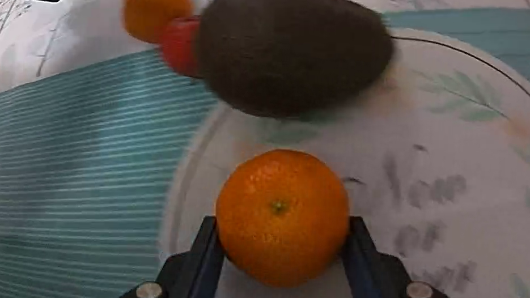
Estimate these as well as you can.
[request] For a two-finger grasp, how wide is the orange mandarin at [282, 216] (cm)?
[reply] Approx. 4 cm.
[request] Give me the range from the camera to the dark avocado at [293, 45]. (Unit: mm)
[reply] Approx. 117 mm.
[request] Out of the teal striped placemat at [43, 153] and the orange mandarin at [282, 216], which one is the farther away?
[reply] The teal striped placemat.
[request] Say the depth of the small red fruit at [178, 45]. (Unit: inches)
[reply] Approx. 6 in.
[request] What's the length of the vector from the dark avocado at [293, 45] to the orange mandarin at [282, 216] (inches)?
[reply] Approx. 2 in.
